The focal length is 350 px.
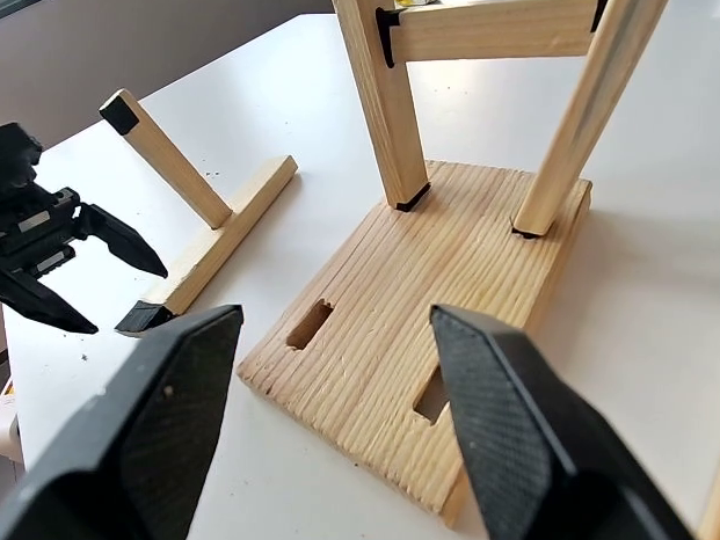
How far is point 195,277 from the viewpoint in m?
0.287

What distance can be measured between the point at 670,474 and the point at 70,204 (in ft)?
1.206

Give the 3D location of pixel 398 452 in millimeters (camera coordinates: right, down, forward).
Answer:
(17, 82, 153)

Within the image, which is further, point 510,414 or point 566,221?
point 566,221

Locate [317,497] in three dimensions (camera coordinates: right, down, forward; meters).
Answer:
(-0.021, 0.113, 0.167)

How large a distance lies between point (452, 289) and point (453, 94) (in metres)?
0.292

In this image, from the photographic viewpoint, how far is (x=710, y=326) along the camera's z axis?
0.581 feet

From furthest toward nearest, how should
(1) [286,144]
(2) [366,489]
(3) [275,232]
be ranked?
(1) [286,144]
(3) [275,232]
(2) [366,489]

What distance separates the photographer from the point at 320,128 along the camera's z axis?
0.437 meters

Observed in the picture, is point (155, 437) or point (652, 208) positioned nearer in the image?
point (155, 437)

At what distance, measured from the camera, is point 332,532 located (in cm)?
15.5

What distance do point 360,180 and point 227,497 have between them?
0.273m

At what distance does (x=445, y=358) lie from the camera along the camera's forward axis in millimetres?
94

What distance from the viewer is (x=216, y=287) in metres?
0.291

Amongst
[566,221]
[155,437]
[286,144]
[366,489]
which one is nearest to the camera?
[155,437]

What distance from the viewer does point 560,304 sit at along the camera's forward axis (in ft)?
0.673

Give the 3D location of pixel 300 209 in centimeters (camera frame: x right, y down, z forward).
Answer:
(-5.6, -5.7, 33.7)

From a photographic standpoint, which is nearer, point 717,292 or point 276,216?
point 717,292

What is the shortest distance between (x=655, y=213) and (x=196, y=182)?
13.02 inches

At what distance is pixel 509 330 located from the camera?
2.98 inches

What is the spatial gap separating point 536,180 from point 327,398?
16.0 cm

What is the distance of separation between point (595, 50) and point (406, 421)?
0.175 meters

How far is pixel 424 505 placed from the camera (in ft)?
0.458
